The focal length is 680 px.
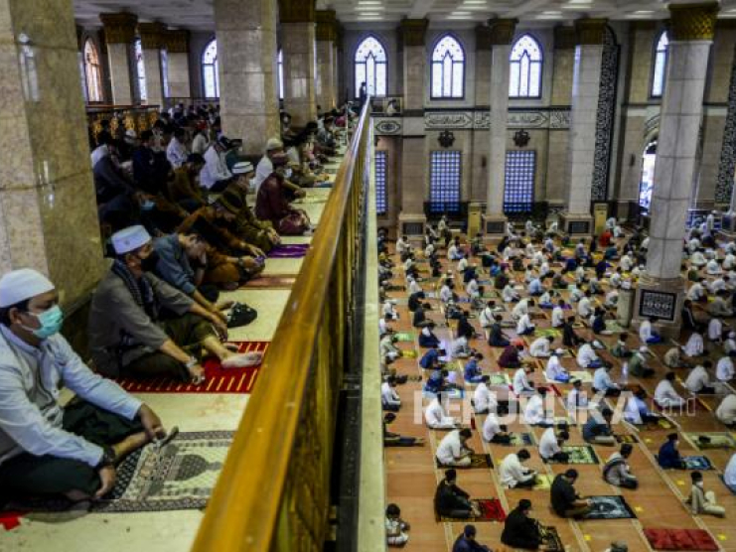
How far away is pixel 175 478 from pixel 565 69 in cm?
2049

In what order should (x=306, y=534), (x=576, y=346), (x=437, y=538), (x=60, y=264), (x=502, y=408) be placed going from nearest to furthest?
1. (x=306, y=534)
2. (x=60, y=264)
3. (x=437, y=538)
4. (x=502, y=408)
5. (x=576, y=346)

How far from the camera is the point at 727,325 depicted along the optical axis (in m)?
13.0

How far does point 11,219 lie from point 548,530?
614 cm

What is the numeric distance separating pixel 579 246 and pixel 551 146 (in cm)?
463

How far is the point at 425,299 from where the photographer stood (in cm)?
1450

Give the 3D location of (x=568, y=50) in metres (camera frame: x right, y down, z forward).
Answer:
(6.00, -6.76, 20.38)

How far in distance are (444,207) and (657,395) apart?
1275 cm

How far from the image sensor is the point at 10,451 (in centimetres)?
237

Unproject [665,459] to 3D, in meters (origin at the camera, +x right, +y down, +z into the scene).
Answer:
(3.58, 2.20, 8.21)

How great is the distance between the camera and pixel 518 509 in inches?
266

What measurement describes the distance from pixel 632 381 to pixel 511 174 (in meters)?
12.0

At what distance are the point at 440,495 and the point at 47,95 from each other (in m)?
5.73

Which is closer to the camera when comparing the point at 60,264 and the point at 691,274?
the point at 60,264

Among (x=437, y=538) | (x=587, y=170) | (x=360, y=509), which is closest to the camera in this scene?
(x=360, y=509)

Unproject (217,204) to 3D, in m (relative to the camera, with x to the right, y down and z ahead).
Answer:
(-1.20, -0.57, 5.37)

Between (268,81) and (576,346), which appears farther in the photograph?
(576,346)

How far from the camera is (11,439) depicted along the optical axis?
236 cm

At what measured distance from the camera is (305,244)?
5938 millimetres

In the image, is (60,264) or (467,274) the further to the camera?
(467,274)

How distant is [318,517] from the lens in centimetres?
134

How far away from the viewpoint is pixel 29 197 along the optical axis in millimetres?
2972

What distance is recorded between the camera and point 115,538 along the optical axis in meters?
2.11
